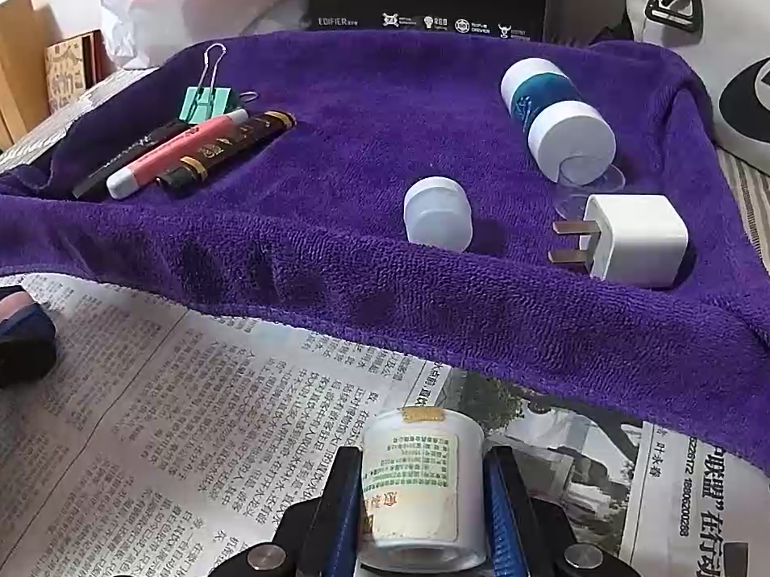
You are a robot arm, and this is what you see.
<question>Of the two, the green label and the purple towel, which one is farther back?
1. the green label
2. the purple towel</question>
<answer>2</answer>
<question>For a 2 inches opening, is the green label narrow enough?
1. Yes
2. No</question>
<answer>1</answer>
